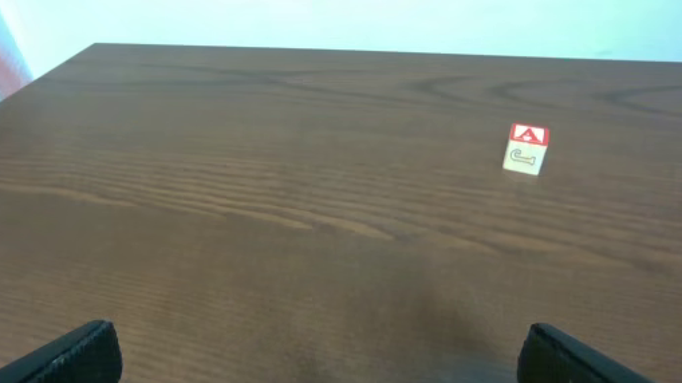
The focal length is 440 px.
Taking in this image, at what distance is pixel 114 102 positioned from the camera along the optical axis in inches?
20.09

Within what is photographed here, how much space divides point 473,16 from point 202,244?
467mm

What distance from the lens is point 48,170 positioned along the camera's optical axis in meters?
0.406

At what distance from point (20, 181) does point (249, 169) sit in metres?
0.221

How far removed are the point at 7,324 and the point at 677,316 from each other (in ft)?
1.391

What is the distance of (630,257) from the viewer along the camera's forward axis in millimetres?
309

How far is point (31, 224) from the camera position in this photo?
349 mm

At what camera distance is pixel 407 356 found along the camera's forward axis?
10.04 inches

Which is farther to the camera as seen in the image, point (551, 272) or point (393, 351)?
point (551, 272)

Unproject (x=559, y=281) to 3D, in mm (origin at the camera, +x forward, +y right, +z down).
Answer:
(294, 143, 59)

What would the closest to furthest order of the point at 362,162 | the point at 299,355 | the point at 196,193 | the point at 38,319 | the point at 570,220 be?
the point at 299,355
the point at 38,319
the point at 570,220
the point at 196,193
the point at 362,162

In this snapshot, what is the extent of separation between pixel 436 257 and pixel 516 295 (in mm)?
56

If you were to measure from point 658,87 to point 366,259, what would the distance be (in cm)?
40.7

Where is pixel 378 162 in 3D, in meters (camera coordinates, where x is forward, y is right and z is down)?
(0.401, 0.033, -0.026)

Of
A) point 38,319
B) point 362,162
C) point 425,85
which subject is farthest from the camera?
point 425,85

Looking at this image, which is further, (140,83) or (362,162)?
(140,83)

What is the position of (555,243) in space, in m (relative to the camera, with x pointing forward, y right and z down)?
(0.321, 0.153, 0.037)

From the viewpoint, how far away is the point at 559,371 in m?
0.083

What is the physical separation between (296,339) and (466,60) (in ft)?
1.430

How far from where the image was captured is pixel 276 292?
0.957ft

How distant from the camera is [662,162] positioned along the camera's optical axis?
0.391m

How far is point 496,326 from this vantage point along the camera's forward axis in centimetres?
27.0

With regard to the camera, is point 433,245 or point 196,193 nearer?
point 433,245
